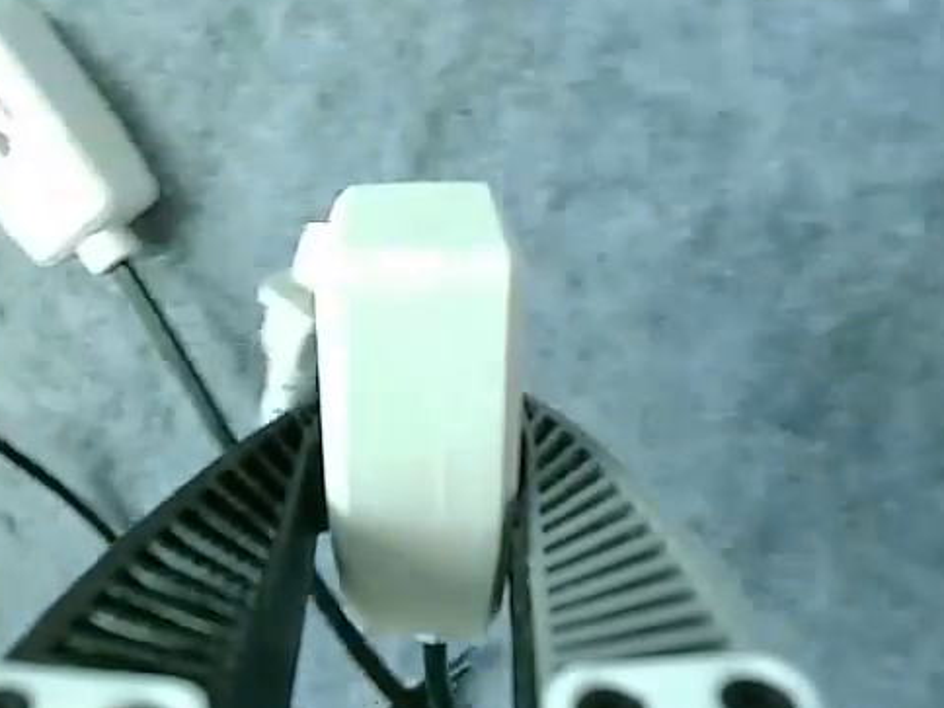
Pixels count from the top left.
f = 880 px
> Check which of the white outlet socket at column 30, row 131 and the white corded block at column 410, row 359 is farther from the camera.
white outlet socket
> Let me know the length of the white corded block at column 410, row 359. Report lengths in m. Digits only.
0.060
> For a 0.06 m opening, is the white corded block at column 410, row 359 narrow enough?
Yes
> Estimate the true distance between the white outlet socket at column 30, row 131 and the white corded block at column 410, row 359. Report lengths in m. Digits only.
0.116
